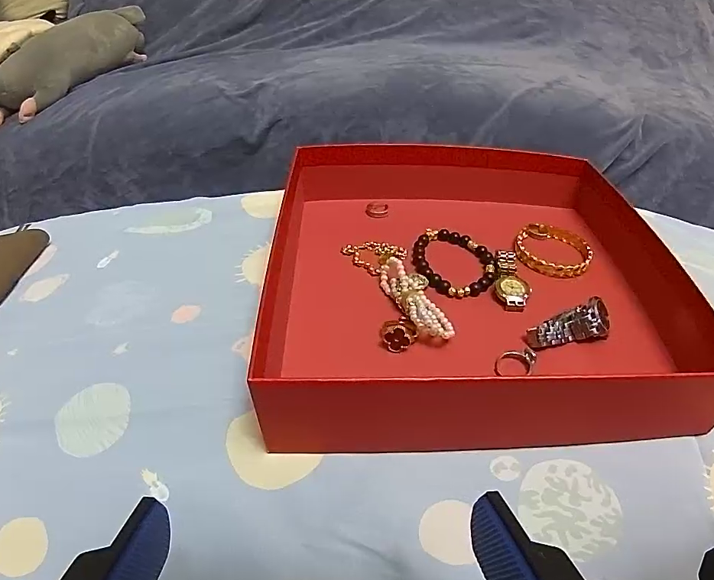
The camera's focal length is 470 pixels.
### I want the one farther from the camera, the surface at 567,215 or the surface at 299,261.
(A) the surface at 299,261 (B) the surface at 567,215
B

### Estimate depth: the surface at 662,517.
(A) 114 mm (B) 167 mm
B

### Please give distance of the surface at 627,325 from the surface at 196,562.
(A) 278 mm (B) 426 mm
A

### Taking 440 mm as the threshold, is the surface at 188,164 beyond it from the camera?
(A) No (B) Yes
B

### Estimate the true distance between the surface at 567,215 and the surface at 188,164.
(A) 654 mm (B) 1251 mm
A

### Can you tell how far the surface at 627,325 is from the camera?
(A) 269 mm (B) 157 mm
A

